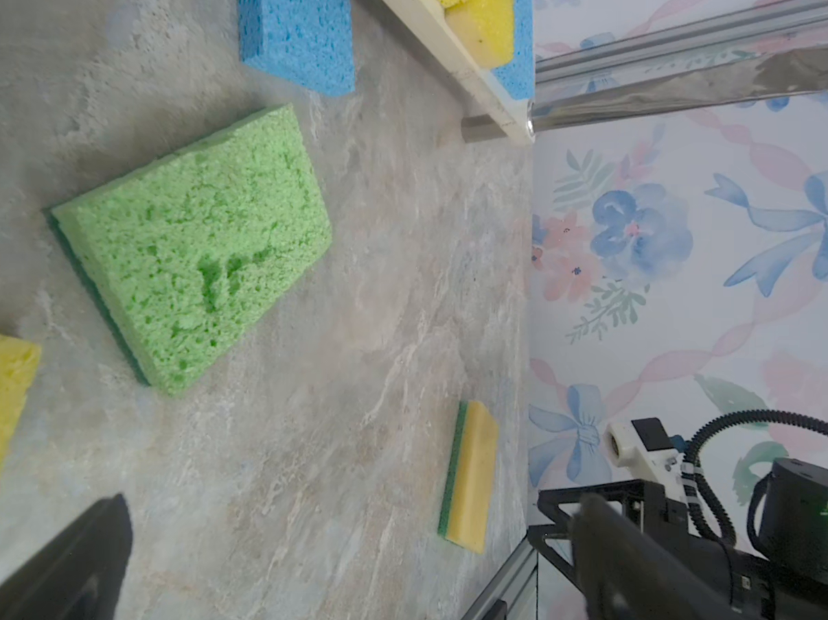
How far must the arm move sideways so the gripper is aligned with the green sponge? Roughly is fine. Left by 2 in
